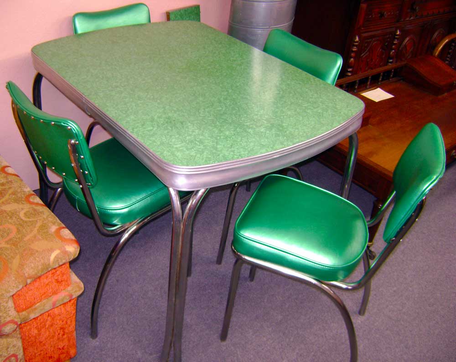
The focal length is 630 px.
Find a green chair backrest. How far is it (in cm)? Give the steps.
Position in the image: (416, 176)
Edge pixels: (386, 242), (437, 127)
Size in pixels = √((437 - 386)² + (242 - 127)²) = 126 px
Actual size ≈ 38.0 cm
Depth = focal length · actual size / size in pixels = 630 · 38.0 / 126 = 190.0 cm
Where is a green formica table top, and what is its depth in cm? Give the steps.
Position in the image: (198, 101)
Edge pixels: (34, 62), (351, 133)
Size in pixels = √((351 - 34)² + (133 - 62)²) = 325 px
Actual size ≈ 110.1 cm
Depth = focal length · actual size / size in pixels = 630 · 110.1 / 325 = 213.4 cm
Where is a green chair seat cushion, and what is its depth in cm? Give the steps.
Position in the image: (302, 228)
Edge pixels: (241, 212), (365, 247)
Size in pixels = √((365 - 241)² + (247 - 212)²) = 129 px
Actual size ≈ 42.1 cm
Depth = focal length · actual size / size in pixels = 630 · 42.1 / 129 = 205.6 cm
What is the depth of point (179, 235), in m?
1.886
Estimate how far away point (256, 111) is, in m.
2.063
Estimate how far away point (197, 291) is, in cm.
251.3
